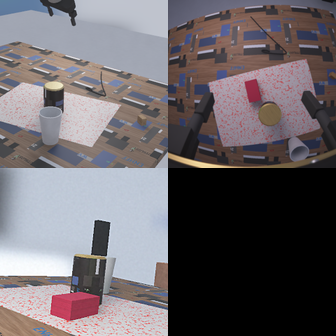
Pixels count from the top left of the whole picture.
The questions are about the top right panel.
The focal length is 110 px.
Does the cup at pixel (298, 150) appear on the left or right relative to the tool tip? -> Pretty sure it's right.
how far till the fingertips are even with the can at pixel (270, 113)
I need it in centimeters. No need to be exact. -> 15 centimeters more.
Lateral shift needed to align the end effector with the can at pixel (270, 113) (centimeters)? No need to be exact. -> Roughly 5 centimeters to the right for the can at pixel (270, 113).
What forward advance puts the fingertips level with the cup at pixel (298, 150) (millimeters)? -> Roughly 85 millimeters ahead of the tips.
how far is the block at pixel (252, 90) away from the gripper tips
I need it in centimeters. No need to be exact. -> Something like 30 centimeters.
